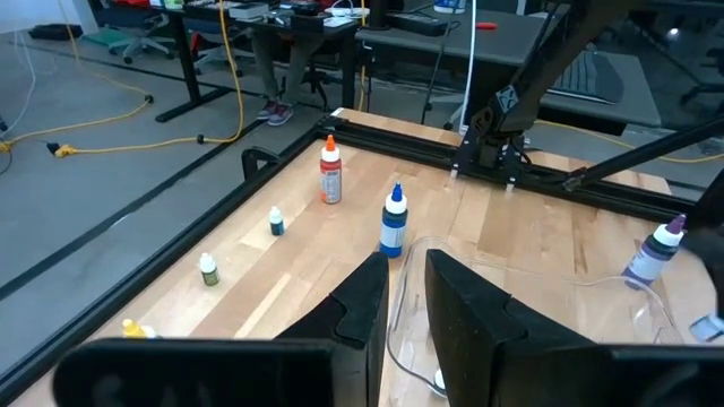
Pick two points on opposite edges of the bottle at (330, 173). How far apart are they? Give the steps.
Actual size ≈ 11.8 cm
Opposite edges: (330, 135), (330, 202)
Size in pixels = 202 - 135 = 67 px
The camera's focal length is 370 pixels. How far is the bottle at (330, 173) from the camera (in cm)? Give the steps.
Depth = focal length × actual size / size in pixels = 370 × 11.8 / 67 = 65.2 cm
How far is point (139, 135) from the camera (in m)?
2.52
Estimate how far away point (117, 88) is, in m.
3.14
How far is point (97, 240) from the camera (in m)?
1.69
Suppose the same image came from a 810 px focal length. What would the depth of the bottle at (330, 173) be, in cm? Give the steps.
Depth = focal length × actual size / size in pixels = 810 × 11.8 / 67 = 142.7 cm
